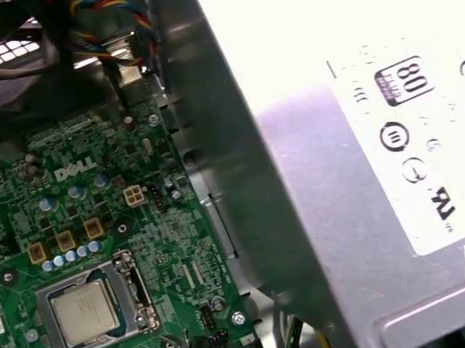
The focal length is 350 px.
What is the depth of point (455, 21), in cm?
7.8
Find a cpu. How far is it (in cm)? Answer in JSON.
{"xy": [83, 311], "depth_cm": 20.6}
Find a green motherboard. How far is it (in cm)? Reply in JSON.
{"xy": [1, 218], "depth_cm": 21.8}
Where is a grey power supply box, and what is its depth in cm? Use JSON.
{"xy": [365, 165], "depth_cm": 7.5}
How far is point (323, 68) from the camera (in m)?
0.08
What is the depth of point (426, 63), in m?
0.08
